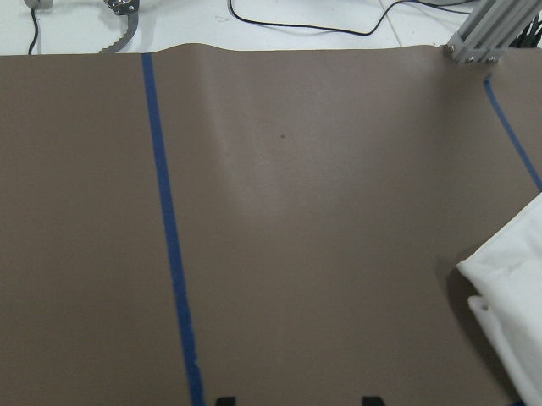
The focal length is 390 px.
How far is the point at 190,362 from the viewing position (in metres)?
0.291

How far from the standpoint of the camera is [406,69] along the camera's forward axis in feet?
1.546

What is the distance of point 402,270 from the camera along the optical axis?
356 mm

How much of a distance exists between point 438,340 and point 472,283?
2.69 inches

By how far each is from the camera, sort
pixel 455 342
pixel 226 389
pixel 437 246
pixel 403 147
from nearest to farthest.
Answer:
pixel 226 389, pixel 455 342, pixel 437 246, pixel 403 147

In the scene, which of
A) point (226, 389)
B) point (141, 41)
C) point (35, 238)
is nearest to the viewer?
point (226, 389)

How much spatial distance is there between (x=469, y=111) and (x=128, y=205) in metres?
0.392

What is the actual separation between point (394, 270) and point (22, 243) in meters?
0.309

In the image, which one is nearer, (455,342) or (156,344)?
(156,344)

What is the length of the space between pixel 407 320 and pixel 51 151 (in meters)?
0.340

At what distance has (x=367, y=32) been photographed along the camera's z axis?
646mm

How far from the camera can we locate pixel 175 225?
0.335 meters

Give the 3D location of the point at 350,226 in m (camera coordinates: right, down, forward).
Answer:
(0.073, 0.019, 0.366)

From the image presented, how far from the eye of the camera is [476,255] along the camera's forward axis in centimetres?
37.5

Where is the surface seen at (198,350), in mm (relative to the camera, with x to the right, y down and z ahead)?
(-55, 109, 295)

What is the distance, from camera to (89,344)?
0.284m

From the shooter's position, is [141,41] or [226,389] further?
[141,41]

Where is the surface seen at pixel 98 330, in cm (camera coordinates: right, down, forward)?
(-12.7, 9.2, 28.8)

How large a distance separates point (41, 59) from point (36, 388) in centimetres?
29.8

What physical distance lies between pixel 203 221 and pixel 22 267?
141 mm

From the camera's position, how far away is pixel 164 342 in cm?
29.3

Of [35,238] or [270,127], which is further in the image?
[270,127]

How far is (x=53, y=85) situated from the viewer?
1.220 ft
